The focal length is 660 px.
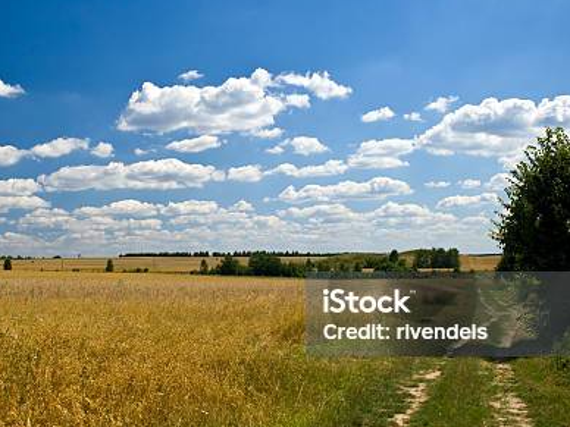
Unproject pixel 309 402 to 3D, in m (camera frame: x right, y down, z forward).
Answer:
(0.44, 3.57, 12.59)

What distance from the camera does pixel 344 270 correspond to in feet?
176

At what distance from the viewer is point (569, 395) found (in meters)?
14.8

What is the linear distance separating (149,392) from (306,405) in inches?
134

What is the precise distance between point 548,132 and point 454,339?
1021 cm

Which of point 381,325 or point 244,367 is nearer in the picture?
point 244,367

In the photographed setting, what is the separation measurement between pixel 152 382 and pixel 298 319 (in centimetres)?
1266

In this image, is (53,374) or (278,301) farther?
(278,301)

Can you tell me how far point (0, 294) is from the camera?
35.7m

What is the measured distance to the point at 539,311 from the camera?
1077 inches

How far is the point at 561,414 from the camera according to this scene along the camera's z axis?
1287cm

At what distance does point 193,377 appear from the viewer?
11.2 m

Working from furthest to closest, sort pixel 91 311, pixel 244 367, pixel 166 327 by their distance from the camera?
pixel 91 311 > pixel 166 327 > pixel 244 367

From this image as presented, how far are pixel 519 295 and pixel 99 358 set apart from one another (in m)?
22.2

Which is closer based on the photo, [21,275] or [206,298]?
[206,298]

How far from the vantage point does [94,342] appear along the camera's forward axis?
11847mm

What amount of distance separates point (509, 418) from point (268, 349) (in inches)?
225

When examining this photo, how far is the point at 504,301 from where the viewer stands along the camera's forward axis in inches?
1496

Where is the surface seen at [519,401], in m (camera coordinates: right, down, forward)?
(5.03, 4.07, 14.86)

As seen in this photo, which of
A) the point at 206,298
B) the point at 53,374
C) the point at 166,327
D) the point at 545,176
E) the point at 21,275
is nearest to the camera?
the point at 53,374

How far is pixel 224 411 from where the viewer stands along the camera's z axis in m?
10.7

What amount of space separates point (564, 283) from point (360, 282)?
1204cm

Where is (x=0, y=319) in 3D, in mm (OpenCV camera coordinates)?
(-7058, 2636, 15935)
